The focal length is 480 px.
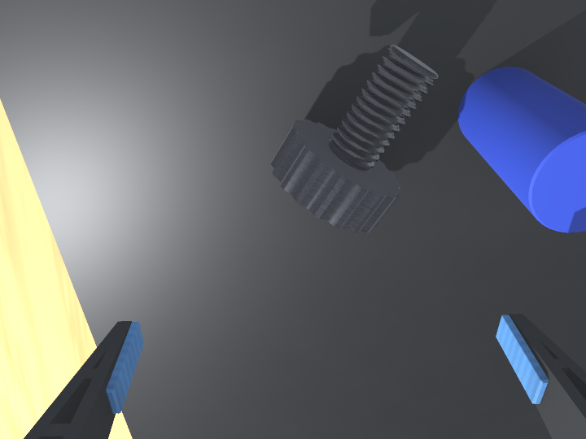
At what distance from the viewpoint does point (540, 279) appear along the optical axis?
243 mm

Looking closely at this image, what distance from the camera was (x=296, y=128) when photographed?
6.85 inches

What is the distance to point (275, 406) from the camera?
0.954 feet

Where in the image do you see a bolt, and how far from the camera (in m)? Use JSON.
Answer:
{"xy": [348, 158], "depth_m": 0.172}

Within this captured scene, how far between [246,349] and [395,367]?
0.282 ft

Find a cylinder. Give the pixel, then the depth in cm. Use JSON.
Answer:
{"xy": [531, 142], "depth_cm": 14.2}

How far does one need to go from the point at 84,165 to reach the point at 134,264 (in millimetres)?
54

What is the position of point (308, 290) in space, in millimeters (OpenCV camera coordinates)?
(8, 36, 244)

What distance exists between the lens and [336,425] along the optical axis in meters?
0.301

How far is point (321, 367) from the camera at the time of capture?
0.274m

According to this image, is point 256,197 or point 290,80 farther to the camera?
point 256,197

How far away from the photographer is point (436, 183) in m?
0.213

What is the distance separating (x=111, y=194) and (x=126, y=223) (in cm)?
1.6

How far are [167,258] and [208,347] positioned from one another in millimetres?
62

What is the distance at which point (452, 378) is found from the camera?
0.280 metres

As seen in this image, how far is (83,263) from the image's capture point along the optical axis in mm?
233

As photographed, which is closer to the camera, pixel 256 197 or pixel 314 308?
pixel 256 197

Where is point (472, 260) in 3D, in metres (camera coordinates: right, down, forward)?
(0.088, 0.020, 0.236)

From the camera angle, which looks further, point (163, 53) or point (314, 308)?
point (314, 308)
